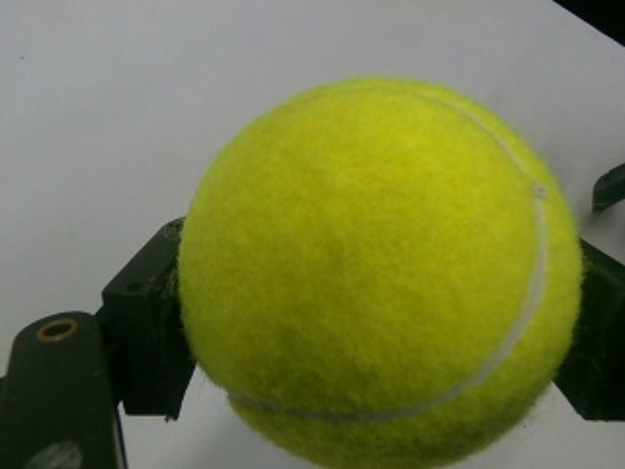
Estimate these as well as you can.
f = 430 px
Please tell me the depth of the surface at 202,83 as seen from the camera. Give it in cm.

25.6 cm.

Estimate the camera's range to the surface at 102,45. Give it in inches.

The depth is 9.9 in.

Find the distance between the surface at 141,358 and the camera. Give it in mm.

Looks like 73 mm.

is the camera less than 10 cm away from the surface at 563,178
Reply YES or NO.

NO

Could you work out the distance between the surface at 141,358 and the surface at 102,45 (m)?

Just about 0.242 m.

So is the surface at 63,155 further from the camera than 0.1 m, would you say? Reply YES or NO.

YES

